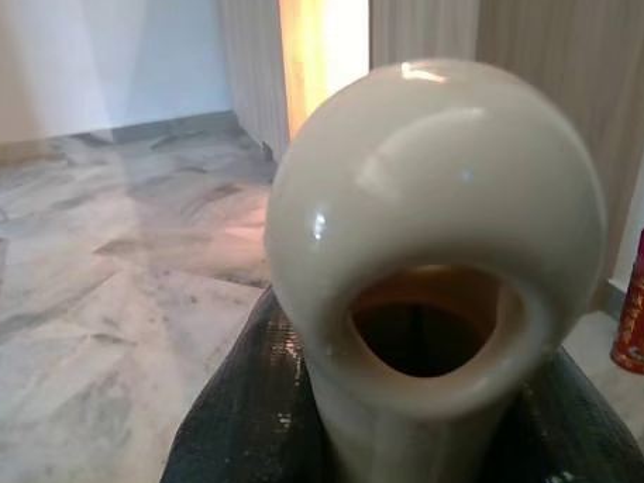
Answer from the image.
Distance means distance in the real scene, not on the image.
Euclidean the spot at (x=120, y=420)–the spot at (x=616, y=423) ... 1169 mm.
the spot at (x=372, y=26) distance to camera ... 1222 mm.
camera depth of the spot at (x=616, y=423) ... 63 mm.
viewer distance to the spot at (x=358, y=82) ... 57 mm.
